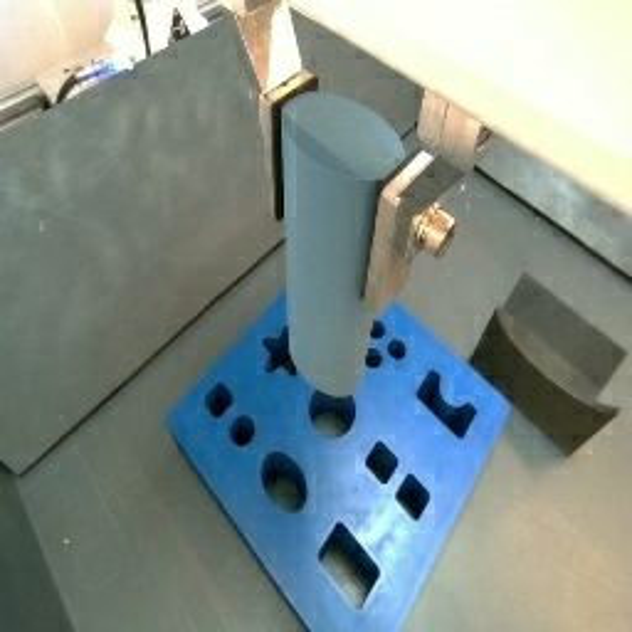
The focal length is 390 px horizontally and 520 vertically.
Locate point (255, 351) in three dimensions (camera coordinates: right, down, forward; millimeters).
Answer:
(-52, 24, 381)

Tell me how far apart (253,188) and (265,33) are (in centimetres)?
36.1

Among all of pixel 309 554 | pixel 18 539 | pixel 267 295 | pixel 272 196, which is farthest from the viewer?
pixel 267 295

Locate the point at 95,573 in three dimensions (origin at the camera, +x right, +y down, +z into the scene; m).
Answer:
(-0.186, 0.167, 0.334)

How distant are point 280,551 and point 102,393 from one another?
23.3 cm

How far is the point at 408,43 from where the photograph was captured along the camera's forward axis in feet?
0.25

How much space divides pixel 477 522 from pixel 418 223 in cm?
31.0

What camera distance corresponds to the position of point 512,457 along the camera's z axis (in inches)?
15.17

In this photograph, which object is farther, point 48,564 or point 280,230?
point 280,230

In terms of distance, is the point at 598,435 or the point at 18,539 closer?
the point at 18,539

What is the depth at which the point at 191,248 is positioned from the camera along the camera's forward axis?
1.458 feet

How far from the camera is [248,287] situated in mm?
480

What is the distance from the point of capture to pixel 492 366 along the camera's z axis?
410mm

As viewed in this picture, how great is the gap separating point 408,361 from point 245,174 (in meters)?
0.26

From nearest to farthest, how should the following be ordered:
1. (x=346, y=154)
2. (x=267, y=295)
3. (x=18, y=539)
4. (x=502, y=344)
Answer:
(x=346, y=154) → (x=18, y=539) → (x=502, y=344) → (x=267, y=295)

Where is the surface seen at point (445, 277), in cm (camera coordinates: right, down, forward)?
(17.4, -3.9, 49.1)

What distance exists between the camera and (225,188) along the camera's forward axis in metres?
0.46

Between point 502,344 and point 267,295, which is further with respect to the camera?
point 267,295

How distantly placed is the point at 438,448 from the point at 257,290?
0.823 feet

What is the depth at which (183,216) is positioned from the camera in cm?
43.4

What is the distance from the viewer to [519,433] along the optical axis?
1.304 feet

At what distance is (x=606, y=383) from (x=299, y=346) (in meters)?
0.39

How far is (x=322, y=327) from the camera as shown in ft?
0.55
